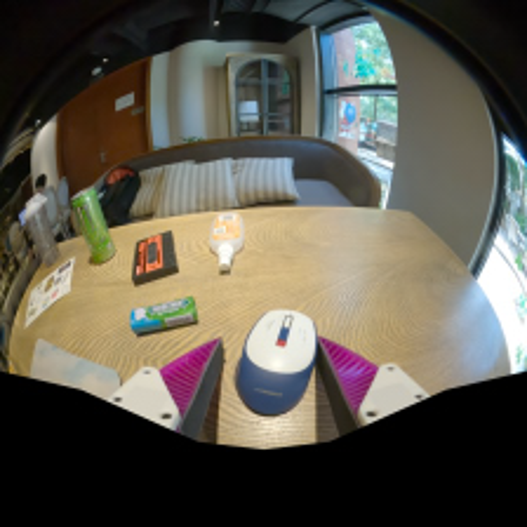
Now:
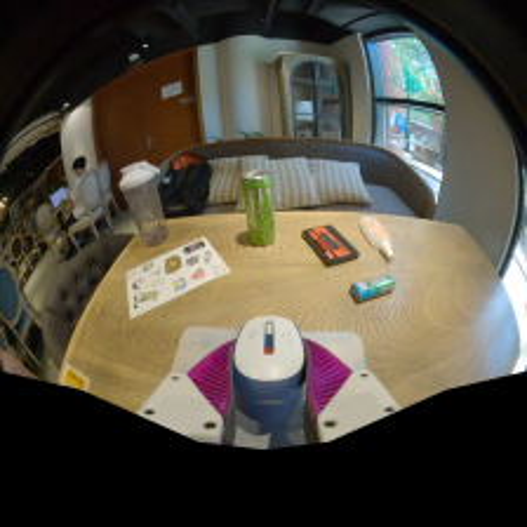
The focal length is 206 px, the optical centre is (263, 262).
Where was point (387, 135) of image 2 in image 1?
[336, 127]
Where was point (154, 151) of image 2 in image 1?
[106, 164]
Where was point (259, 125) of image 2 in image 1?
[204, 130]
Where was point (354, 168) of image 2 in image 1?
[284, 163]
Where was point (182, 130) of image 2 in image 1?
[131, 141]
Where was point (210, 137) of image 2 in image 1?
[155, 146]
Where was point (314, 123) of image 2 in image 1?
[259, 123]
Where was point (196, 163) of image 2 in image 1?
[127, 175]
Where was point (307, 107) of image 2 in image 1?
[251, 106]
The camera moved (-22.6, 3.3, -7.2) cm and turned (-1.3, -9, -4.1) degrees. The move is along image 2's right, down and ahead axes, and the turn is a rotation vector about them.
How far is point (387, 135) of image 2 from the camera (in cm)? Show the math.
Same point in image 1: (336, 127)
Lens distortion: too large to triangulate
Estimated depth ≈ 150.9 cm
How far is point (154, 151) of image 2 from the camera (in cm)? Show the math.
Same point in image 1: (106, 164)
Lens distortion: too large to triangulate
Estimated depth ≈ 242.4 cm
